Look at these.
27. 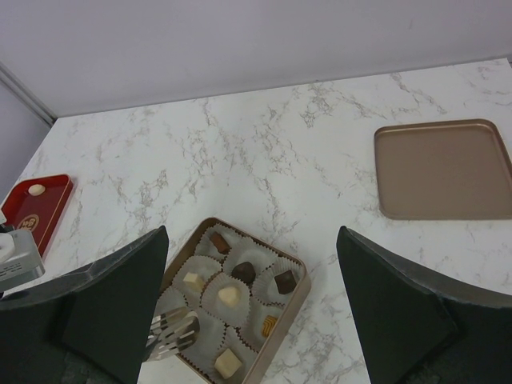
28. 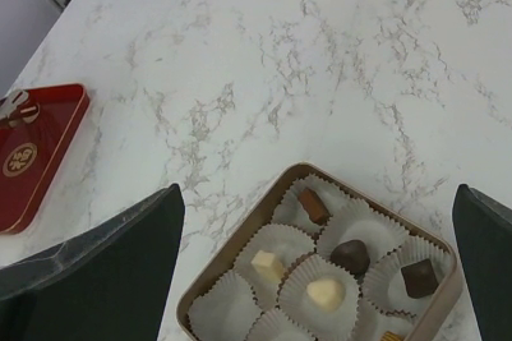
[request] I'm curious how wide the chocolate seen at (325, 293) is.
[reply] 2.8cm
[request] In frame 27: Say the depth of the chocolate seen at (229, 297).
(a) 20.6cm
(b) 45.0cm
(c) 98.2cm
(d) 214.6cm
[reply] b
